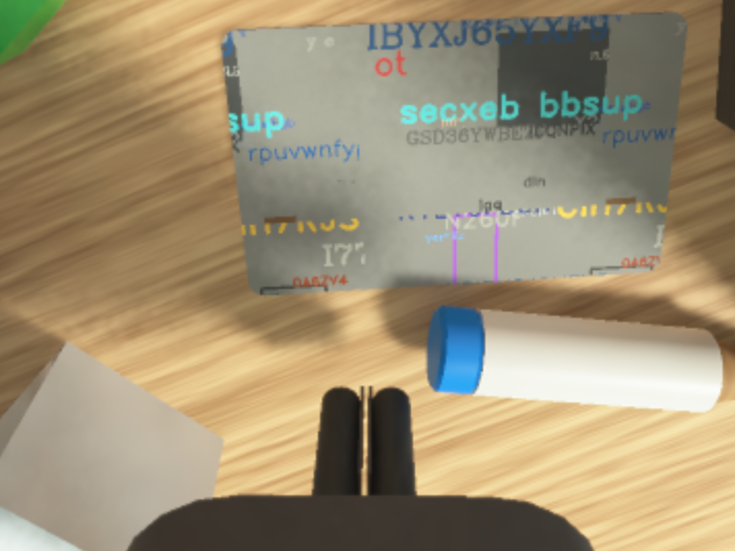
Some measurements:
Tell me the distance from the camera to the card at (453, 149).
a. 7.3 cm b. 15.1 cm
b
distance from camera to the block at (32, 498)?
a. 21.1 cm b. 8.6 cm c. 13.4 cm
c
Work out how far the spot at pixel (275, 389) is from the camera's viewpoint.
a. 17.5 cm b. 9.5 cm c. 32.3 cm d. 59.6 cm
a
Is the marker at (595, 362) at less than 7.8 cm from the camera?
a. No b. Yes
a
